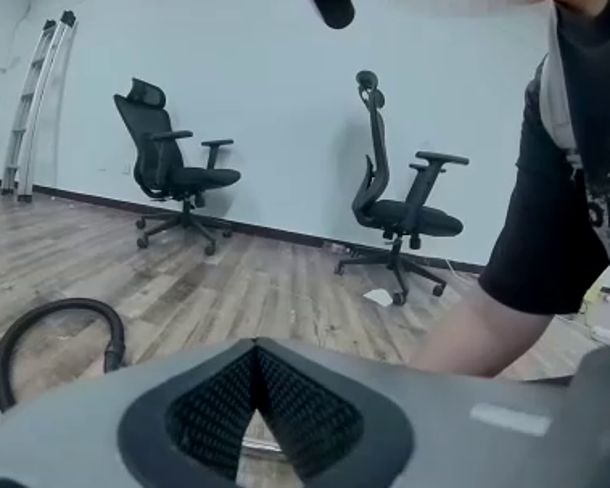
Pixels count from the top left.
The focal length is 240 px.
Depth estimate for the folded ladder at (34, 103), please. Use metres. 1.102 metres
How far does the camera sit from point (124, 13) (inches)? 47.4 inches
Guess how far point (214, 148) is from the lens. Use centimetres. 157.1 centimetres
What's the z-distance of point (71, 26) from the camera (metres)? 1.086 metres
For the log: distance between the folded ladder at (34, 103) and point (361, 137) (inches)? 113.4 inches
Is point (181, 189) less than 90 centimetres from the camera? no
